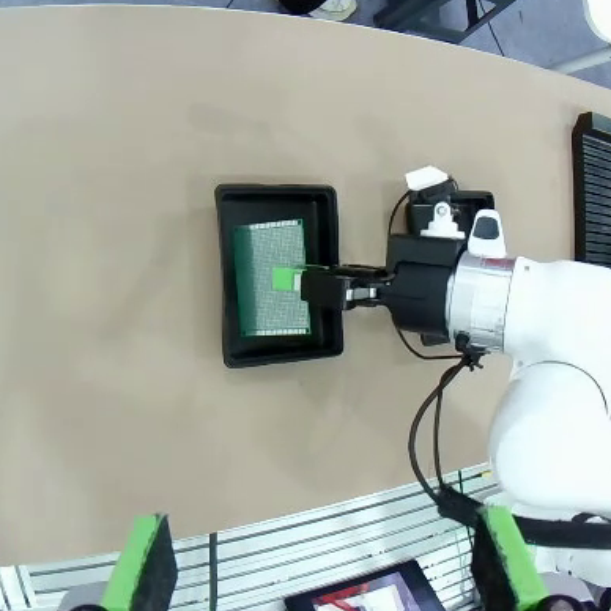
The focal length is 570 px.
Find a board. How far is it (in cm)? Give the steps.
Position in the image: (271, 257)
Edges: (267, 223), (274, 335)
Apparent size = sqrt((274 - 267)^2 + (335 - 223)^2) = 112 px
Actual size ≈ 12.4 cm
Distance from the camera = focal length * actual size / apparent size = 570 * 12.4 / 112 = 63.1 cm
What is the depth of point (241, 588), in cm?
79.8
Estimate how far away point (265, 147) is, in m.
0.602
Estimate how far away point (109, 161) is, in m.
0.531
